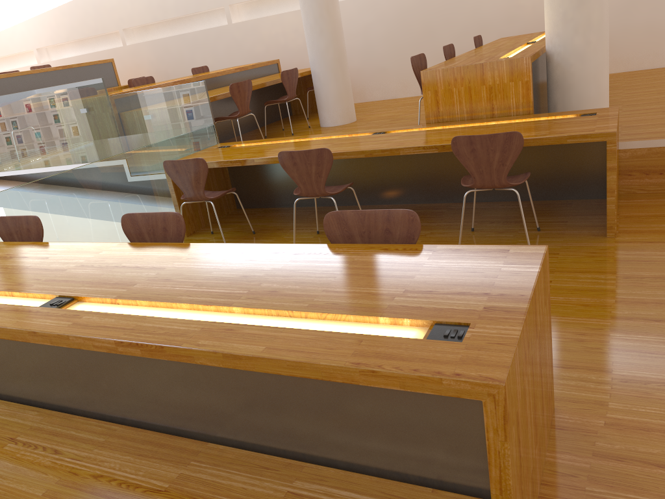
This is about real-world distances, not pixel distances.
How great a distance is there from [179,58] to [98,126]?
4279 millimetres

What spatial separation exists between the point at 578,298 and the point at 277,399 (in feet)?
5.78

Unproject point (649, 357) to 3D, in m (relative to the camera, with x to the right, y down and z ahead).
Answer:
(1.20, 0.41, 2.17)

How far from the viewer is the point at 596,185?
3886mm

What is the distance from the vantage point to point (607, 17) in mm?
4031

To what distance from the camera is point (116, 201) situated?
13.9ft

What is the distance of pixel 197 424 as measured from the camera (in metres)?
1.67

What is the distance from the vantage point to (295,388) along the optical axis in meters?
1.44

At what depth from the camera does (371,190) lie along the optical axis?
4621 mm

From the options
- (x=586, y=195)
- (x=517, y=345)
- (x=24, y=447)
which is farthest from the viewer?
(x=586, y=195)

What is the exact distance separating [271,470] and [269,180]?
3721mm

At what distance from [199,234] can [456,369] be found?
3728 mm

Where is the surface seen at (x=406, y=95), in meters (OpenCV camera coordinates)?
(1.02, -2.14, 8.00)

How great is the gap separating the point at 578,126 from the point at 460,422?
2594 mm

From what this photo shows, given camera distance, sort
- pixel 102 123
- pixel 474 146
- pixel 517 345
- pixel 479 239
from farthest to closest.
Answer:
1. pixel 102 123
2. pixel 479 239
3. pixel 474 146
4. pixel 517 345

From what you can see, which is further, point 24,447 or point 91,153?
point 91,153

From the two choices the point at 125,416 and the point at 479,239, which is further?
the point at 479,239

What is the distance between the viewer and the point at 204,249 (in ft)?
7.60

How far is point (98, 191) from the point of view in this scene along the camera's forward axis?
4.10 metres

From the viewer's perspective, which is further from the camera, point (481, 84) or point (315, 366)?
point (481, 84)

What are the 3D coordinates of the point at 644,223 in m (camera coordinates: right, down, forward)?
(1.84, -0.15, 3.39)

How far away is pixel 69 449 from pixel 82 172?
8.81ft

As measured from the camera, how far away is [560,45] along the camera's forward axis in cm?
410
